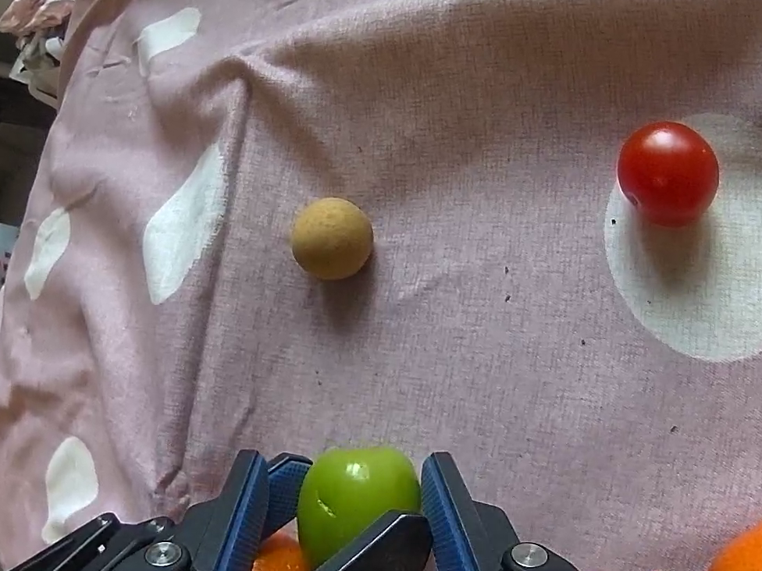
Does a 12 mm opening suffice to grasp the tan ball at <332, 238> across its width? No
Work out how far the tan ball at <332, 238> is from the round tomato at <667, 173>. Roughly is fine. 100 mm
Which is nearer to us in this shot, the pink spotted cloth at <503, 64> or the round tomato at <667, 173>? The round tomato
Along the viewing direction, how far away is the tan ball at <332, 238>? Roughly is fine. 148 mm
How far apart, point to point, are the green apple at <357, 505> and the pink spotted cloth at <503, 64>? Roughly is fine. 135 mm
